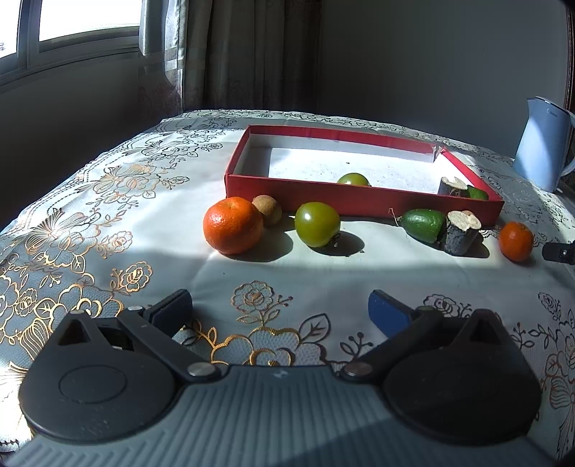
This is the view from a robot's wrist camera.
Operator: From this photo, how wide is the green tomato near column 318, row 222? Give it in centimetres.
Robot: about 3.3 centimetres
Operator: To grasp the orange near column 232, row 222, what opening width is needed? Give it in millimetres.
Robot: about 42 millimetres
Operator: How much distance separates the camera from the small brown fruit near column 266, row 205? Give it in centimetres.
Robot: about 21.3 centimetres
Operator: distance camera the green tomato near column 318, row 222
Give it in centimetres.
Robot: about 19.1 centimetres
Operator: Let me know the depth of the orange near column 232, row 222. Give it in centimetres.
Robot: about 17.6 centimetres
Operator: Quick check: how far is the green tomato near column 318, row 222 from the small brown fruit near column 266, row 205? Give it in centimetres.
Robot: about 4.7 centimetres
